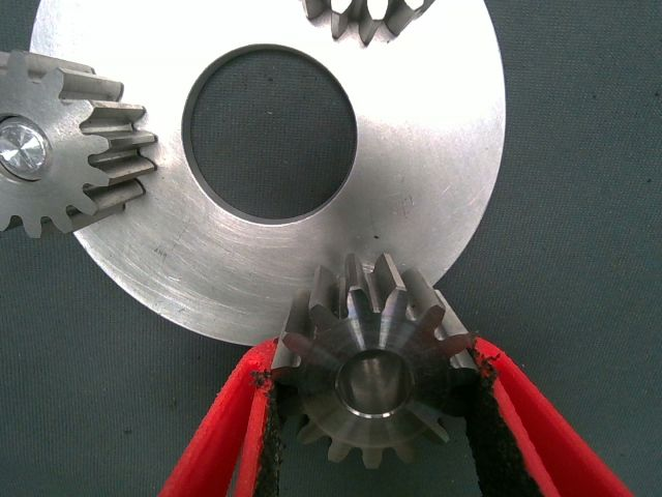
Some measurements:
The camera depth at pixel (617, 456) is 168 mm.
In this image, the depth of pixel (210, 168) is roughly 127 mm.
The real-world distance between pixel (617, 456) and pixel (263, 320) is approximately 162 mm.
From the look of it, pixel (188, 252) is 130 mm from the camera.
Pixel (283, 89) and pixel (562, 163) are 92 mm apart.
